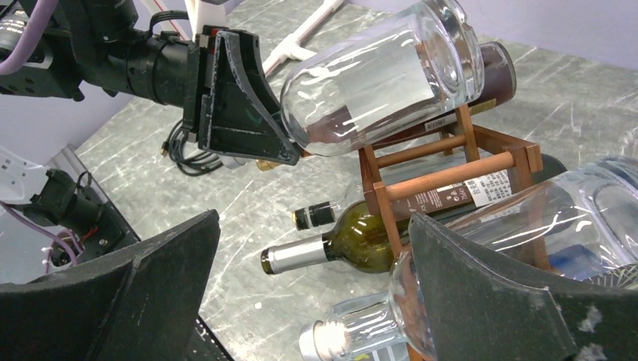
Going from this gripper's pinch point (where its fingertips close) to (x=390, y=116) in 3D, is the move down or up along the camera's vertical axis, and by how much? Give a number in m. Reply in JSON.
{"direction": "up", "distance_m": 0.068}

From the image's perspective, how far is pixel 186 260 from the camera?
0.380 feet

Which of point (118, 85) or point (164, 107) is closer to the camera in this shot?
point (118, 85)

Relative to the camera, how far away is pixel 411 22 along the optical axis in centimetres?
24.3

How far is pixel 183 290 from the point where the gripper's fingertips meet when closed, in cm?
6.0

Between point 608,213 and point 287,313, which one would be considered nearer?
point 608,213

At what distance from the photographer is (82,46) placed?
0.26 meters

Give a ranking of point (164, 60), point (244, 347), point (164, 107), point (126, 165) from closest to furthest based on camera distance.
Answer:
point (164, 60) < point (244, 347) < point (126, 165) < point (164, 107)

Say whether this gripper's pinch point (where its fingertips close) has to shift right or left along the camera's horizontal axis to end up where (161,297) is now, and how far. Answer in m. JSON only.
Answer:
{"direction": "left", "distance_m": 0.044}

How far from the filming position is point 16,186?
502mm

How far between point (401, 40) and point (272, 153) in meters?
0.14

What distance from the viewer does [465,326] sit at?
0.09 metres

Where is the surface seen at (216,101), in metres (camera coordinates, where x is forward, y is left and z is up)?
(0.271, 0.090, 0.065)

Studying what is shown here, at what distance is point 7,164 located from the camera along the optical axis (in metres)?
0.49

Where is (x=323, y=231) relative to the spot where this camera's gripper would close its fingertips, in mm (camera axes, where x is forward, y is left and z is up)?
(360, -3, -63)

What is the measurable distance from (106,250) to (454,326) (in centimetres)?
68.4

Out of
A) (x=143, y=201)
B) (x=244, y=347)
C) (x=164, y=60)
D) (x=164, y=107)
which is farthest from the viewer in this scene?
(x=164, y=107)

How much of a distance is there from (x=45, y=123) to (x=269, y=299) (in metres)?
0.72

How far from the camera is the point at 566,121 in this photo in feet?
1.60

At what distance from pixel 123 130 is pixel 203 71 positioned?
66.5 cm

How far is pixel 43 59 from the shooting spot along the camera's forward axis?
0.890 ft

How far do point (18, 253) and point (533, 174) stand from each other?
92.2cm

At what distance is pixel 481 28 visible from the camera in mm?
621

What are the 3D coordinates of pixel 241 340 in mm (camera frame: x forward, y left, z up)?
(460, 118, -228)

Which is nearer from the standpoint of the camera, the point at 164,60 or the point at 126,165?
the point at 164,60

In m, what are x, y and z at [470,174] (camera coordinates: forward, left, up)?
(0.248, -0.111, 0.004)

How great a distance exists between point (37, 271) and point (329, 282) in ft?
1.96
